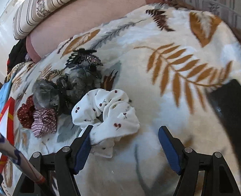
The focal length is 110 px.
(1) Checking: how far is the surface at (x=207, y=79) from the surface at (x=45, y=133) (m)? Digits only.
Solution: 0.301
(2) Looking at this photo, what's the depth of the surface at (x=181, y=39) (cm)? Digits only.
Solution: 18.6
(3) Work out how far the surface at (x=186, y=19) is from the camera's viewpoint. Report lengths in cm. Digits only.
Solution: 21.2
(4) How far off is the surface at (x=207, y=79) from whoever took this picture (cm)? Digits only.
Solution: 12.7
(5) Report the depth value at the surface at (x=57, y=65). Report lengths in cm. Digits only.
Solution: 29.7
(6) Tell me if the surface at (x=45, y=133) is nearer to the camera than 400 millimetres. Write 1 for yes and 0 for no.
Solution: 1
